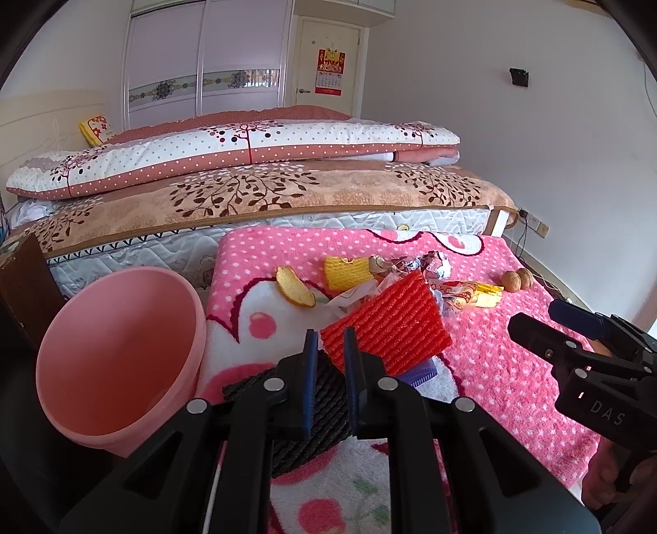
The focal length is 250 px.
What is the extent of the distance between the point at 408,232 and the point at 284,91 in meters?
2.575

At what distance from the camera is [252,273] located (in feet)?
0.974

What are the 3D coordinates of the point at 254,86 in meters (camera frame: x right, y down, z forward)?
(-0.764, -1.880, 2.003)

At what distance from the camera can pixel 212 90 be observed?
186.2 centimetres

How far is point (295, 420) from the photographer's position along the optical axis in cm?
6.5

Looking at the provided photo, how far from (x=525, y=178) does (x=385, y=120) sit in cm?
193.7

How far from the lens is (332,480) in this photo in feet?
0.428

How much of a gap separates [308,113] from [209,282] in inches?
54.23

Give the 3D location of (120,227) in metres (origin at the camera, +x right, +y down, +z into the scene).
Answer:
(-0.449, -0.093, 0.401)

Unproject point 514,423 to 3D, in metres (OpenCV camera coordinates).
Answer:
(0.174, 0.144, 0.157)

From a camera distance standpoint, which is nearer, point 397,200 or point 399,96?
point 397,200

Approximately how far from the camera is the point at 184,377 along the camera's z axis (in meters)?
0.152

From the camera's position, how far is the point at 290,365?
89 mm

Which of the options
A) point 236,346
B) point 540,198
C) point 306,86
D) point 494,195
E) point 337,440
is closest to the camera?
point 337,440

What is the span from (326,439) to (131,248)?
547 millimetres

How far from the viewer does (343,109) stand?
9.919 feet

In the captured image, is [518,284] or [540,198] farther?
[540,198]

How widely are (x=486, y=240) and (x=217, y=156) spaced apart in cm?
70.3

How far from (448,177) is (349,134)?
38.8 cm

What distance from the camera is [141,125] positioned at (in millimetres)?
1748

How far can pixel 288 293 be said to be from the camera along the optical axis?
10.94 inches

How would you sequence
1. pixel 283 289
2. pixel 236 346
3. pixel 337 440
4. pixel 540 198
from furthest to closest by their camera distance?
pixel 540 198
pixel 283 289
pixel 236 346
pixel 337 440

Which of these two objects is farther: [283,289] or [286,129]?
[286,129]
